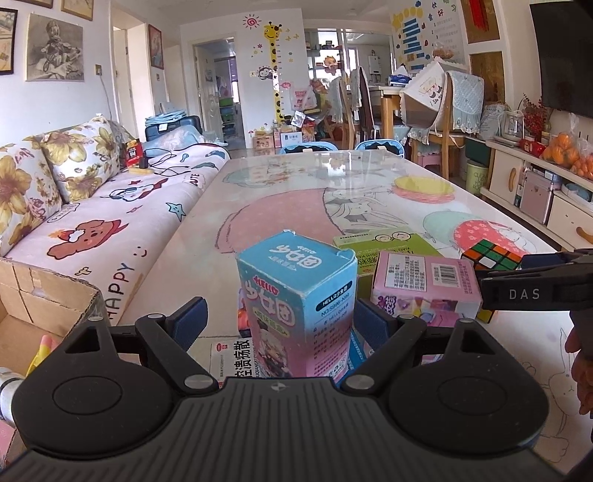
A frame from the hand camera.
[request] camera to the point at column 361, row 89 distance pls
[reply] 1.77 m
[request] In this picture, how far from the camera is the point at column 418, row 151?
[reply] 1.87 m
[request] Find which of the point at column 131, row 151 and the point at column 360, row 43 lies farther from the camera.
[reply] the point at column 360, row 43
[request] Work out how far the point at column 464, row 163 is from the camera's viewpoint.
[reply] 1.69 m
